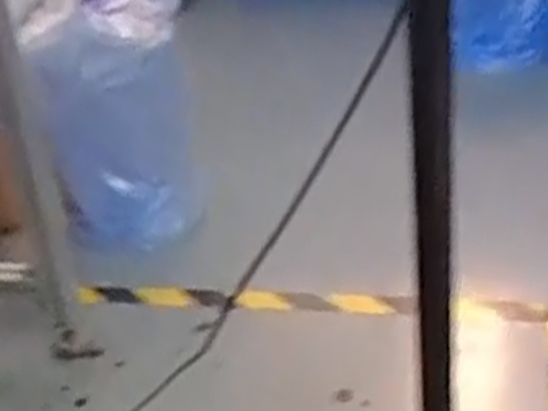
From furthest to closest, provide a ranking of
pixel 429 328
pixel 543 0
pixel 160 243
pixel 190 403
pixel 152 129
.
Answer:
pixel 543 0
pixel 160 243
pixel 152 129
pixel 190 403
pixel 429 328

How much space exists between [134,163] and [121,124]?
0.286 feet

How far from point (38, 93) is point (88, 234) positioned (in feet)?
1.001

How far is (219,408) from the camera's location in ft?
4.945

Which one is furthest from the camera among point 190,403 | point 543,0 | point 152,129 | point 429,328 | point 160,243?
point 543,0

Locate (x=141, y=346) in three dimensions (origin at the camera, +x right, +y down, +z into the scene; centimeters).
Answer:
(-21.3, 22.6, 167.9)

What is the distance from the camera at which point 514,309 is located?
162.1 centimetres

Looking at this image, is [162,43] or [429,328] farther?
[162,43]

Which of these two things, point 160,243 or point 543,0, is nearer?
point 160,243

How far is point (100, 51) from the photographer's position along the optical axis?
1.567 meters

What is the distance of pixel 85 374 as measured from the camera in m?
1.561

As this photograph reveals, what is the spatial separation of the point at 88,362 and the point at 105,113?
0.393 metres

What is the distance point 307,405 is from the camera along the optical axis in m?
1.533

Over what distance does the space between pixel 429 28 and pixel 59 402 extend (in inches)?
36.38

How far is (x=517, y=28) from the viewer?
2.103 meters

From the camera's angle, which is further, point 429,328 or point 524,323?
point 524,323

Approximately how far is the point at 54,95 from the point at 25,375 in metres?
0.438

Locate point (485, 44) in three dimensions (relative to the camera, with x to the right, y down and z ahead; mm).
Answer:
(423, -322, 2123)

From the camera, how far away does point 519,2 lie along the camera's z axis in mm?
2016

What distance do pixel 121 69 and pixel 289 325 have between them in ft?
1.544

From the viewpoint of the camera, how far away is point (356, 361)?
1563mm

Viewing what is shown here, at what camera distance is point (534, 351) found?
1.582 meters

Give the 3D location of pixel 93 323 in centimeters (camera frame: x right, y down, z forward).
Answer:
(-29.0, 19.0, 167.9)
